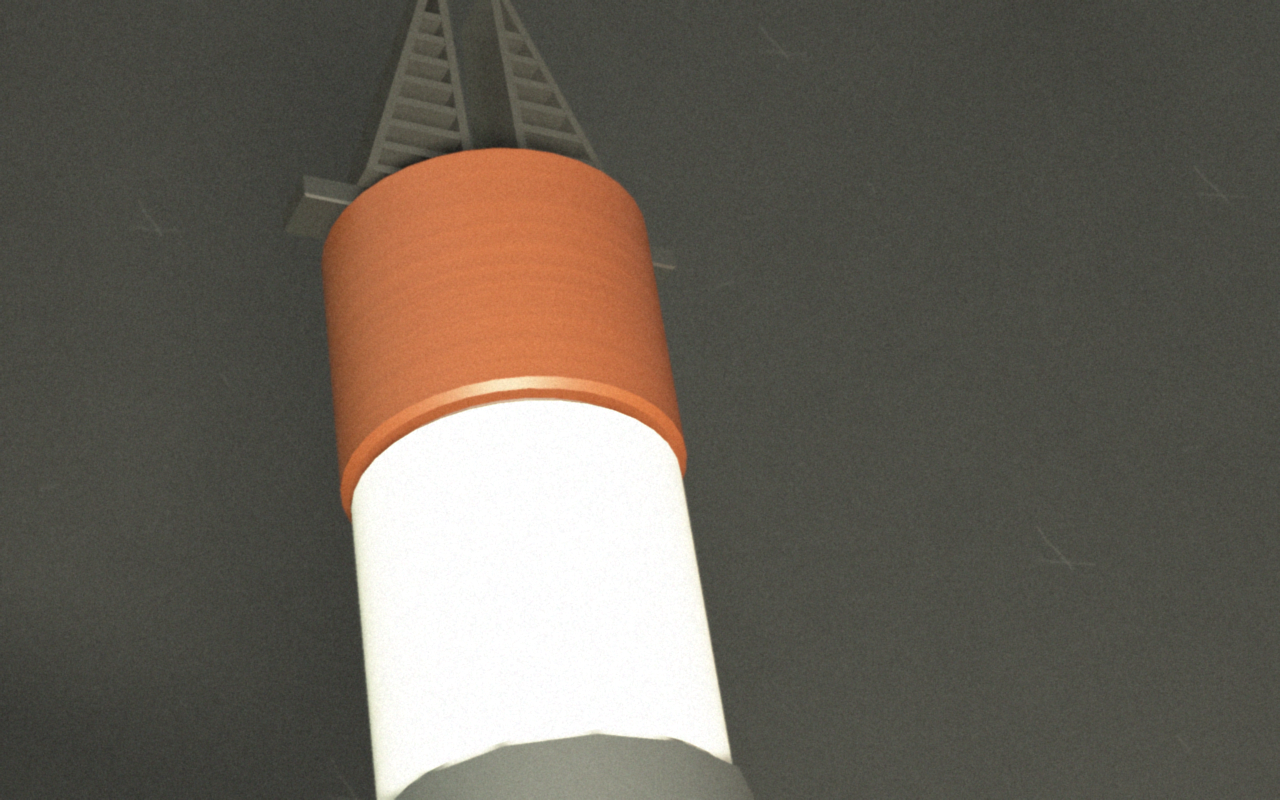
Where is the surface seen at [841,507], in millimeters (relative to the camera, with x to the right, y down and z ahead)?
(131, 70, 1714)

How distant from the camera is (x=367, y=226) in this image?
547mm

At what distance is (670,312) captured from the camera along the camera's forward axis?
71.16 inches

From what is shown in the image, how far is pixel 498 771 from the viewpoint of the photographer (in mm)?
464

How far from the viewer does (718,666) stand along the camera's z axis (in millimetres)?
1645

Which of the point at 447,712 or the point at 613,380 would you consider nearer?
the point at 447,712

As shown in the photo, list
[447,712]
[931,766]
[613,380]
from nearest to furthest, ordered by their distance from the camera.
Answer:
[447,712] < [613,380] < [931,766]

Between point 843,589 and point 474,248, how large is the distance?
3.828 ft

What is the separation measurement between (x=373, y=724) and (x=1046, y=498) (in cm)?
125.7

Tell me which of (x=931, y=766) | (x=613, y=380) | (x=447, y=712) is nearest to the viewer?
(x=447, y=712)

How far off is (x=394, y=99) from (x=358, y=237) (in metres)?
0.04

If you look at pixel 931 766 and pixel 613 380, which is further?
pixel 931 766

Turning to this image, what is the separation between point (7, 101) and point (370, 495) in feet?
4.86

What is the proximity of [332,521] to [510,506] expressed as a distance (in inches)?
48.23

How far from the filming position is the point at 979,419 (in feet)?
5.75

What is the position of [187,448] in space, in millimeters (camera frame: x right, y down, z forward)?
(-299, 32, 1743)

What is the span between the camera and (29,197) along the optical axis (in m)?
1.87

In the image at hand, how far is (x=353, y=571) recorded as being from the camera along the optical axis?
5.533 ft

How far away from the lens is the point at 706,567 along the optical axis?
1.69 meters

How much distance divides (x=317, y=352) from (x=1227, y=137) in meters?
0.67

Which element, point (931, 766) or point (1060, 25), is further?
point (1060, 25)

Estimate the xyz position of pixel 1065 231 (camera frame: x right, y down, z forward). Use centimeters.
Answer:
(29.8, -11.8, 184.8)

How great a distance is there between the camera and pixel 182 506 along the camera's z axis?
171.6 cm
